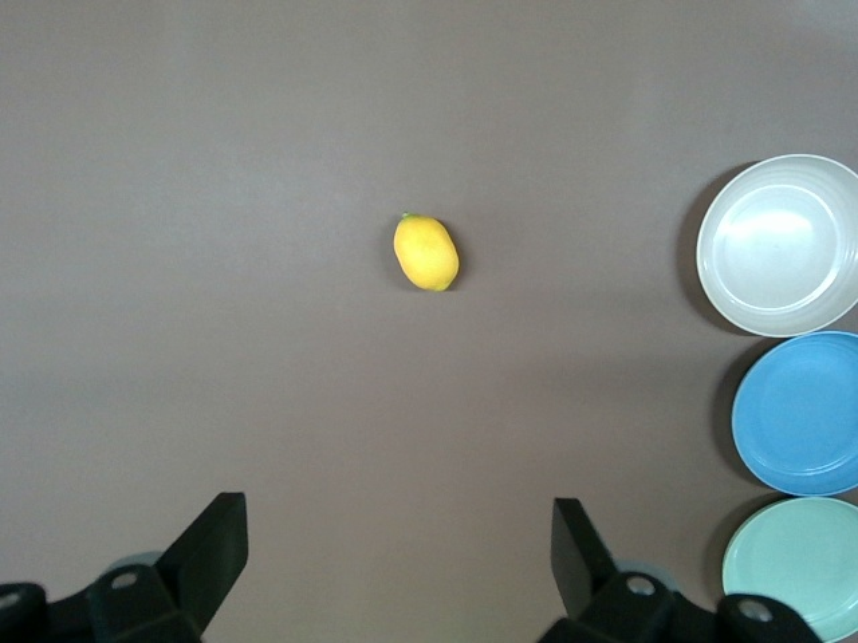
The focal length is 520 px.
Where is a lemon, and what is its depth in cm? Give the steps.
Pixel: (424, 248)
Edges: (406, 213), (444, 289)
Size in pixels = sqrt((444 - 406)**2 + (289 - 213)**2) = 85 px
Physical size ~ 9.4 cm
Depth = focal length * physical size / size in pixels = 520 * 9.4 / 85 = 57.5 cm
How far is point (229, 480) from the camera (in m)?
0.65
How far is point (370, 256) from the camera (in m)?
0.60
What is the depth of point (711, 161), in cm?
57.0
